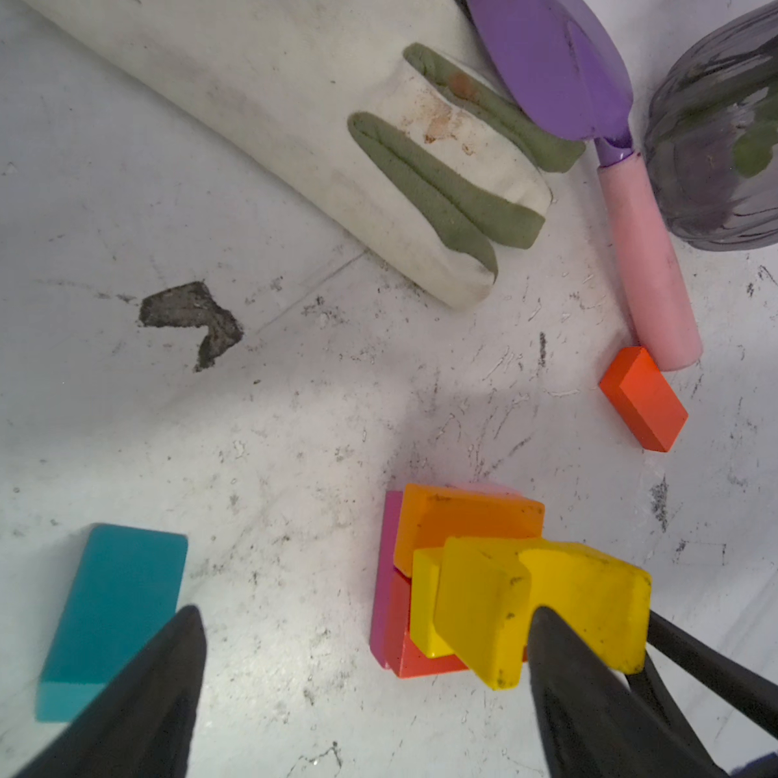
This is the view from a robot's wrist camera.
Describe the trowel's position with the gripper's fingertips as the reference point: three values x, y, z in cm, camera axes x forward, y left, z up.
(7.9, -7.3, 17.3)
